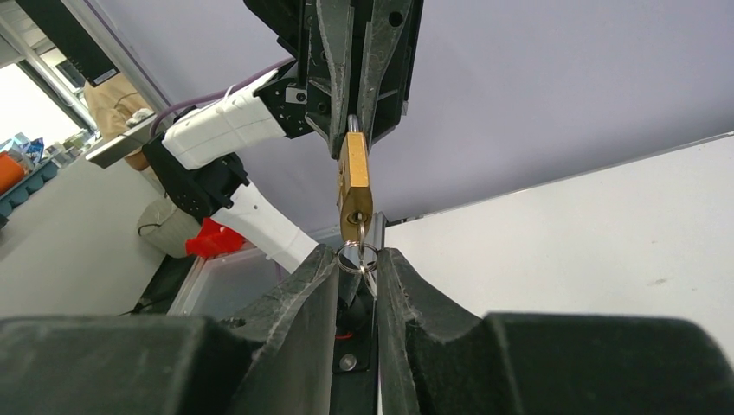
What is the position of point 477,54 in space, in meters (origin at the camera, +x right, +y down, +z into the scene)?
(0.200, -0.267, 0.654)

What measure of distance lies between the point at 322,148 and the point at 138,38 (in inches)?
15.29

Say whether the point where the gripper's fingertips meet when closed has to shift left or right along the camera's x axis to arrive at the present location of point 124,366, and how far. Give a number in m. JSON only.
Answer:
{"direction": "left", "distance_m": 0.017}

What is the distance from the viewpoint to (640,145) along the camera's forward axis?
747 mm

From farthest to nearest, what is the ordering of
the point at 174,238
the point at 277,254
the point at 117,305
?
the point at 174,238
the point at 117,305
the point at 277,254

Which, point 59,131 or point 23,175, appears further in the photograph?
point 59,131

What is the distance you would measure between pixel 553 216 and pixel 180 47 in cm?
75.0

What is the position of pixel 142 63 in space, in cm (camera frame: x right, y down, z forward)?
(-41.4, -26.6, 69.1)

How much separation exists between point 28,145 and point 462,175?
8.566 ft

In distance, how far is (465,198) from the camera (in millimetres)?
862

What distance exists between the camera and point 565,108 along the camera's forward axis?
70.8cm

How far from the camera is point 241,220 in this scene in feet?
1.707

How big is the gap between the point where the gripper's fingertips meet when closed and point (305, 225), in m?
0.824

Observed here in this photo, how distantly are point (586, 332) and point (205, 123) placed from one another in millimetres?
438

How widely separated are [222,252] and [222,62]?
21.21 inches

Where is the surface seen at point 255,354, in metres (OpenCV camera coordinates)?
(-0.012, 0.017, 0.041)

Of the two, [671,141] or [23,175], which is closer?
[671,141]

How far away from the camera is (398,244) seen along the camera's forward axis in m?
0.809

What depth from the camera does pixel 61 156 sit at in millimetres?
2249

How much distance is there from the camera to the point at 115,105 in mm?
1331

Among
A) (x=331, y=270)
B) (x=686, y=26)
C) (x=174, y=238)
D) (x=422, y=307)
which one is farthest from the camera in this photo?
(x=174, y=238)

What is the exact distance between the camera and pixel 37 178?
2068 millimetres

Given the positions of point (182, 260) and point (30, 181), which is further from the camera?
point (182, 260)

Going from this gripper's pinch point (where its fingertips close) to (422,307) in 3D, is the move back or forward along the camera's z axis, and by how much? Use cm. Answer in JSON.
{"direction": "back", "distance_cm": 6.7}

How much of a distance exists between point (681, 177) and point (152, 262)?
2800 millimetres

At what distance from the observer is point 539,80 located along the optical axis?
0.677m

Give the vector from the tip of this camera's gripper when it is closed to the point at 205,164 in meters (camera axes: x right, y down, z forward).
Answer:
(-0.203, -0.071, 0.333)
